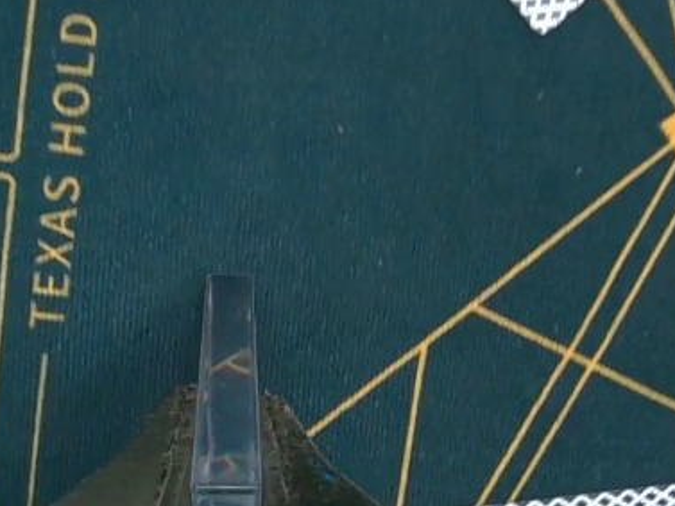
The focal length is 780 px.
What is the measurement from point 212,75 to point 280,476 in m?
0.107

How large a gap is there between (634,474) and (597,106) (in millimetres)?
92

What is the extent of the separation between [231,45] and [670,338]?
0.424 ft

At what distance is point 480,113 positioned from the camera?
0.191m

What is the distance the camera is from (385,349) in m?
0.186

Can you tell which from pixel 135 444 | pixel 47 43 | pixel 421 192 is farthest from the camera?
pixel 421 192

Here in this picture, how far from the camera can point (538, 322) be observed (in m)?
0.195

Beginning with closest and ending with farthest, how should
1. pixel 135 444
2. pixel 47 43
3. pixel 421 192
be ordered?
pixel 135 444 < pixel 47 43 < pixel 421 192

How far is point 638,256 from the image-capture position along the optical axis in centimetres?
20.1

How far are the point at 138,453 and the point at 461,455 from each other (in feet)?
0.354

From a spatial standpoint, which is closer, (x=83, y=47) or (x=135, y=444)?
(x=135, y=444)

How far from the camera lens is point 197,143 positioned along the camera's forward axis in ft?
0.575

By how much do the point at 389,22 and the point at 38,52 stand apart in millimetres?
79

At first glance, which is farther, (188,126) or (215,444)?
(188,126)

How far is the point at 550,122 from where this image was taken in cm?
19.5

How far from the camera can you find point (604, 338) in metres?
0.199

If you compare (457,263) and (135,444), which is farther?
(457,263)

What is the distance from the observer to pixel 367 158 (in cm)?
18.4

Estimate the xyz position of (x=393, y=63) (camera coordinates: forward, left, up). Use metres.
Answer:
(0.185, -0.012, 0.043)

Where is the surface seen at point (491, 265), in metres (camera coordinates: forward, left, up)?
(0.192, -0.036, -0.003)

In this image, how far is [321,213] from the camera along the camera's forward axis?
0.598ft

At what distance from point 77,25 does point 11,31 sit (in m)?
0.014

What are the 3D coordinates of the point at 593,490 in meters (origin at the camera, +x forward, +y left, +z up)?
(0.200, -0.064, -0.060)
